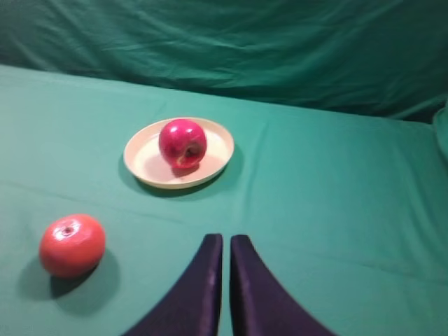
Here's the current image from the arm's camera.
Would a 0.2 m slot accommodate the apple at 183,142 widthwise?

Yes.

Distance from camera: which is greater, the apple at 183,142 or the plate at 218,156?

The plate sits farther back.

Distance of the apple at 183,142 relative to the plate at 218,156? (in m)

Looks like 0.106 m.

